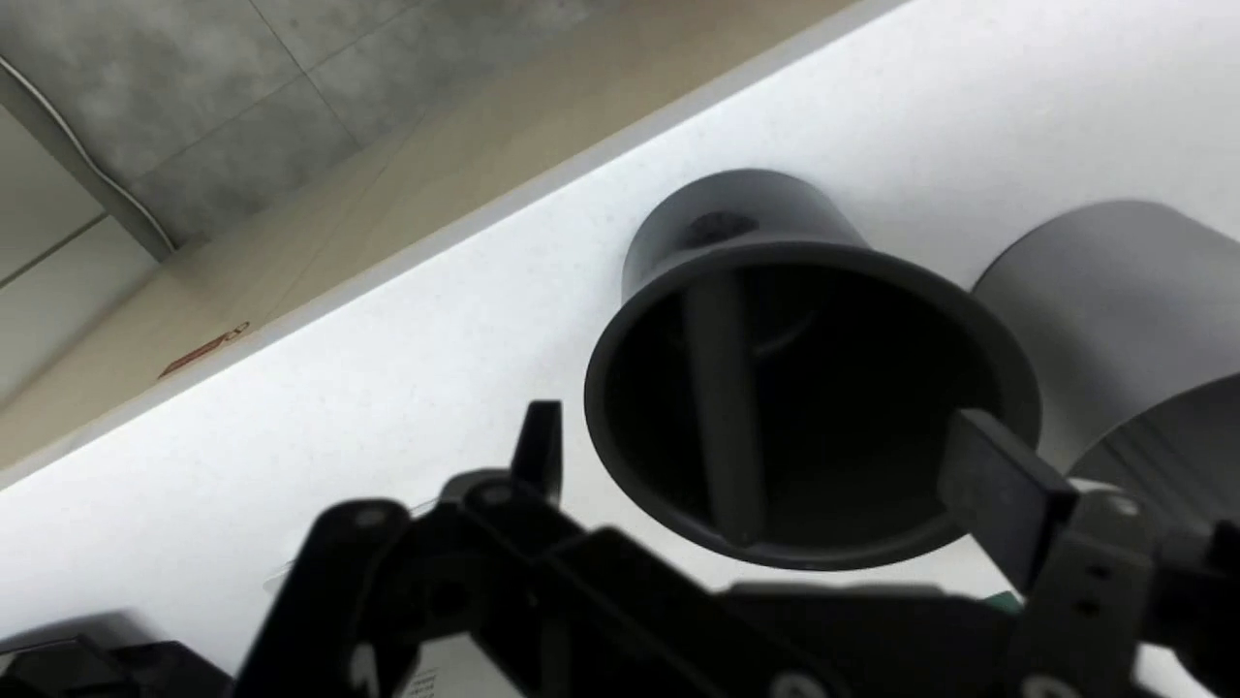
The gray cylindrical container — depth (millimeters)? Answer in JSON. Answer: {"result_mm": 330}
